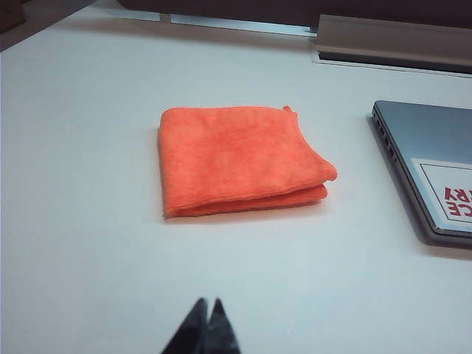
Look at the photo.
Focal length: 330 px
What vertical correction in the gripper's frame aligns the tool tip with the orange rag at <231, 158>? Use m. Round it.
Move 0.06 m down.
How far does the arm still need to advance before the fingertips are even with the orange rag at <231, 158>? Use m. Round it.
The orange rag at <231, 158> is 0.22 m ahead.
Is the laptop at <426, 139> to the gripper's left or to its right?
Right, that's it.
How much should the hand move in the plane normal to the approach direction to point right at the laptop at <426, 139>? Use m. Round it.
Move the gripper 0.21 m right and 0.06 m down.
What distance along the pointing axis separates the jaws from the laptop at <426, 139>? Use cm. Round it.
28 cm along the approach axis.
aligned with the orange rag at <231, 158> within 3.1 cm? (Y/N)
N
